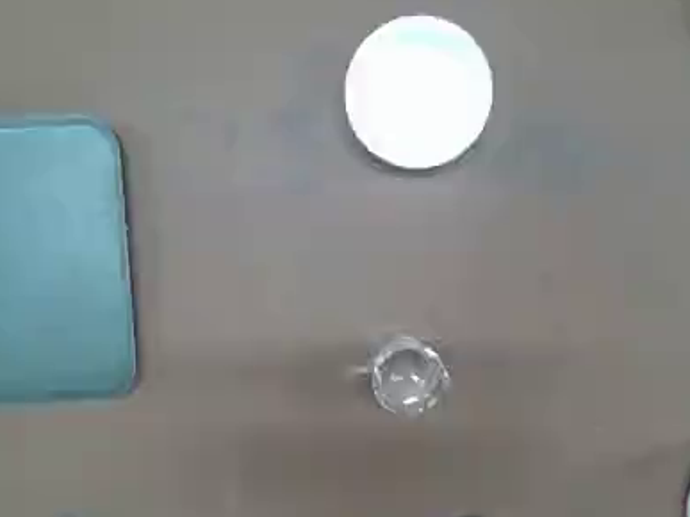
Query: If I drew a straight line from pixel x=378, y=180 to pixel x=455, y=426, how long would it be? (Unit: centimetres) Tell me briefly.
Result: The vector from pixel x=378, y=180 to pixel x=455, y=426 has a length of 23.6 centimetres.
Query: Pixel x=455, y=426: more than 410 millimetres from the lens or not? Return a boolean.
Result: True
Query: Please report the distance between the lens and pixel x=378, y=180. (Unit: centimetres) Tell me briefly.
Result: The camera is separated from pixel x=378, y=180 by 61.4 centimetres.
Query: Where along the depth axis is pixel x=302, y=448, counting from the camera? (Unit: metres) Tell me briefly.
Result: Pixel x=302, y=448 has a depth from the camera of 0.626 metres.
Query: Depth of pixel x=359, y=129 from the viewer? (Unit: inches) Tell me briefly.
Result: From where the picture was taken, pixel x=359, y=129 is about 22.4 inches away.
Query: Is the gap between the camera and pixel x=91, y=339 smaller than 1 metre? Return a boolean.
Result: True
